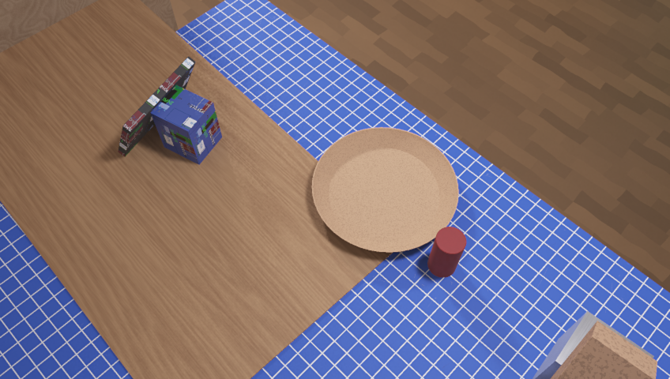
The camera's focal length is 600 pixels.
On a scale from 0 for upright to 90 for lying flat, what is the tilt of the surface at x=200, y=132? 0°
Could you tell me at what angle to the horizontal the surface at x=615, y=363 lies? 51°
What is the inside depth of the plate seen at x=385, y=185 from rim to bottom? 18 millimeters
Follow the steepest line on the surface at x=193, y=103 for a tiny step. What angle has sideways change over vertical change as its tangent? 90°
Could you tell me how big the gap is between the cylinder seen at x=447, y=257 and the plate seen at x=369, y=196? 9 millimeters
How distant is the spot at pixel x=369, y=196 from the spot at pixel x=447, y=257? 156 millimeters
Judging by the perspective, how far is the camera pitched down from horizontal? 59°
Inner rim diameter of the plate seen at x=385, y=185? 197 millimeters
